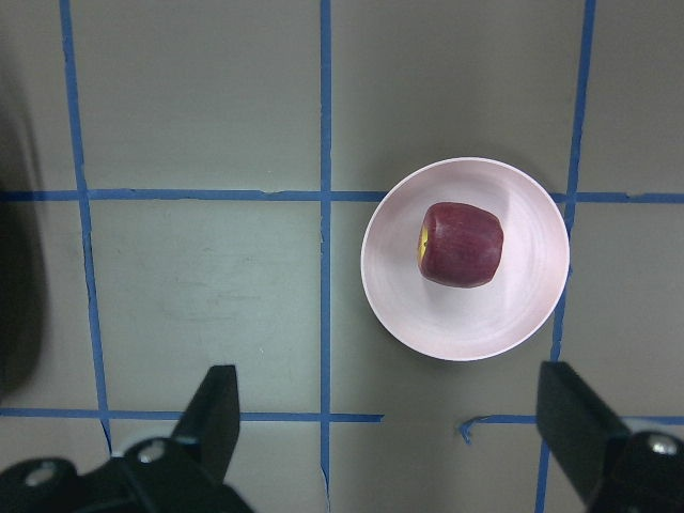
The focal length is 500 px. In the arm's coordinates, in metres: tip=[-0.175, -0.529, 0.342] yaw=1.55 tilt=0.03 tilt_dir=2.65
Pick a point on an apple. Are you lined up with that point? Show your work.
Apple: pixel (462, 235)
Spot straight below the gripper: (365, 236)
Offset right in the picture ~ 0.080 m
Offset up in the picture ~ 0.006 m
Picture right, in the arm's axes = (cos(yaw), sin(yaw)) = (cos(1.55), sin(1.55)) = (0.021, 1.000)
Picture up, in the arm's axes = (-sin(yaw), cos(yaw)) = (-1.000, 0.021)
Move = offset right * picture right + offset up * picture up = 0.080 * (0.021, 1.000) + 0.006 * (-1.000, 0.021) = (-0.004, 0.080) m
Goal = tip + move = (-0.175, -0.529) + (-0.004, 0.080) = (-0.179, -0.449) m
Distance to move = sqrt((-0.004)**2 + 0.080**2) = 0.080 m
Lined up (within 0.02 m)? 0.080 >= 0.02, so no
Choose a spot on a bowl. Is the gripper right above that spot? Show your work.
Bowl: pixel (447, 323)
Spot straight below the gripper: (365, 236)
Offset right in the picture ~ 0.082 m
Offset up in the picture ~ -0.094 m
Picture right, in the arm's axes = (cos(yaw), sin(yaw)) = (cos(1.55), sin(1.55)) = (0.021, 1.000)
Picture up, in the arm's axes = (-sin(yaw), cos(yaw)) = (-1.000, 0.021)
Move = offset right * picture right + offset up * picture up = 0.082 * (0.021, 1.000) + (-0.094) * (-1.000, 0.021) = (0.096, 0.080) m
Goal = tip + move = (-0.175, -0.529) + (0.096, 0.080) = (-0.079, -0.449) m
Distance to move = sqrt(0.096**2 + 0.080**2) = 0.125 m
Lined up (within 0.02 m)? 0.125 >= 0.02, so no
